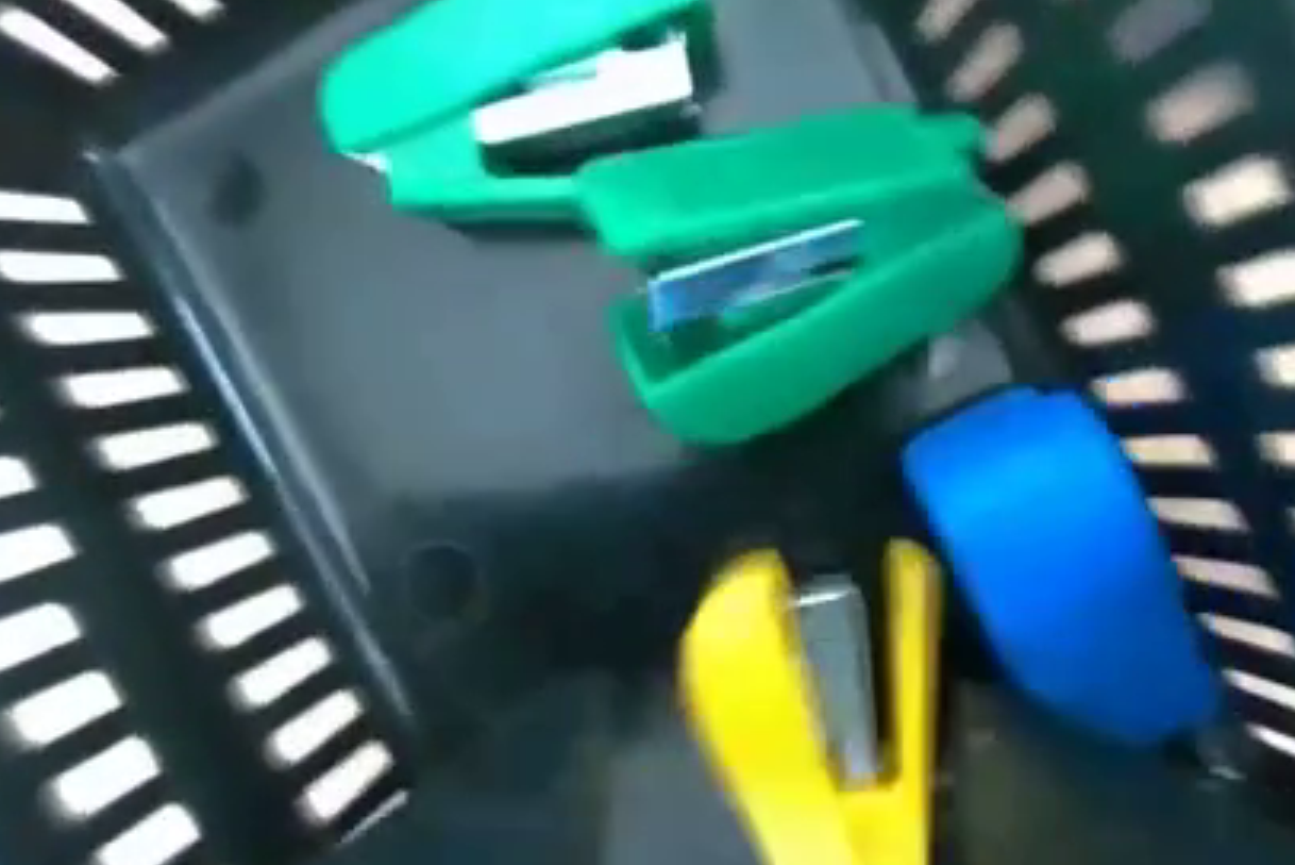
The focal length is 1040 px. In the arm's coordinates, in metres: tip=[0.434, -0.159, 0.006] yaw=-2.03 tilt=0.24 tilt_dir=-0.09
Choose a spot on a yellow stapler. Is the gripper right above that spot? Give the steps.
Yellow stapler: at (821, 774)
Spot straight below the gripper: (795, 721)
Gap right in the image ≈ 0.004 m
Gap up in the image ≈ -0.005 m
Image right, in the arm's axes = (cos(yaw), sin(yaw)) = (cos(-2.03), sin(-2.03)) = (-0.443, -0.896)
Image up, in the arm's axes = (-sin(yaw), cos(yaw)) = (0.896, -0.443)
Move = gap right × image right + gap up × image up = 0.004 × (-0.443, -0.896) + (-0.005) × (0.896, -0.443) = (-0.006, -0.001) m
Target = tip + move = (0.434, -0.159) + (-0.006, -0.001) = (0.428, -0.160) m
Length of the move = √((-0.006)² + (-0.001)²) = 0.006 m
Lined up (within 0.02 m)? 0.006 < 0.02, so yes
